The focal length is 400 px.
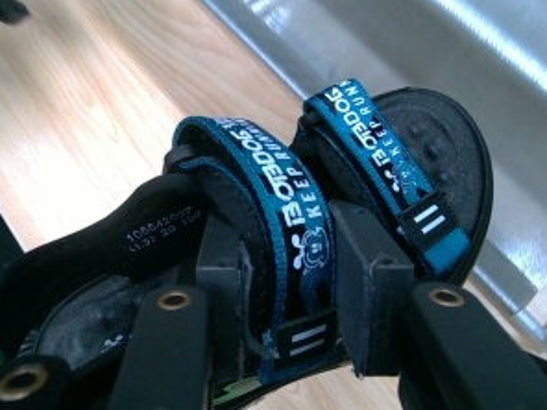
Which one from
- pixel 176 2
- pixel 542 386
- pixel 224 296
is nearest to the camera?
pixel 542 386

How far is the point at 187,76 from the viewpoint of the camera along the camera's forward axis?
37.2 centimetres

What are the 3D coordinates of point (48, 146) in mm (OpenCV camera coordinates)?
(-210, -54, 364)

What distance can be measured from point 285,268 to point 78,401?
43 mm

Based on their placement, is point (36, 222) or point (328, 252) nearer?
point (328, 252)

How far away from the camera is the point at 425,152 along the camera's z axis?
129mm

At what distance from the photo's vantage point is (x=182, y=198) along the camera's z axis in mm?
100

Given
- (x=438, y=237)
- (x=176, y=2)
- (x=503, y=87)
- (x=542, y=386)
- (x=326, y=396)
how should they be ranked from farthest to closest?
(x=176, y=2) > (x=503, y=87) > (x=326, y=396) > (x=438, y=237) > (x=542, y=386)

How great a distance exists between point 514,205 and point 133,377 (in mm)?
343

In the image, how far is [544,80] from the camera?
0.345 metres

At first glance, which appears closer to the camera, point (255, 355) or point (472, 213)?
point (255, 355)

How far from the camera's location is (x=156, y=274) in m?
0.109

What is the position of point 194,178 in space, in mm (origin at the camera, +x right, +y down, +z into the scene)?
(-20, -7, 100)

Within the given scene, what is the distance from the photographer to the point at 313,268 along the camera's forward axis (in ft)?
0.280

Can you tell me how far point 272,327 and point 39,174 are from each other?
1.158 ft

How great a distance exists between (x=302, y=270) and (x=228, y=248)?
0.054ft

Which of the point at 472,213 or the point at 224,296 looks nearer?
the point at 224,296

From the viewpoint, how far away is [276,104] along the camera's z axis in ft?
1.180

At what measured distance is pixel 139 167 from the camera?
353 millimetres

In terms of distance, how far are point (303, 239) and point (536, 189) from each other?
31.4 centimetres

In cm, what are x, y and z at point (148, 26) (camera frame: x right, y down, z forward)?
(-12.3, -17.5, 38.8)

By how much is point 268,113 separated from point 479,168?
251mm

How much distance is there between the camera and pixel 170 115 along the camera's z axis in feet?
1.193
